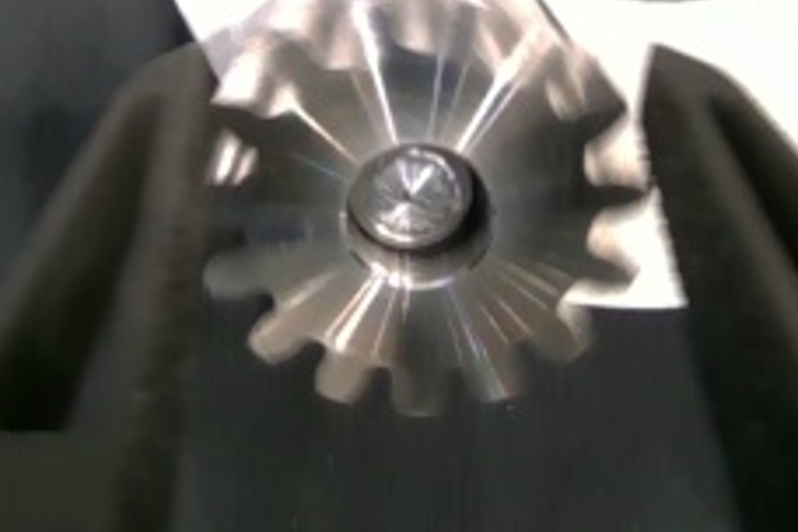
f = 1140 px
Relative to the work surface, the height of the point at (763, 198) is 6.0 cm.
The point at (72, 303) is 7.6 cm above the work surface.
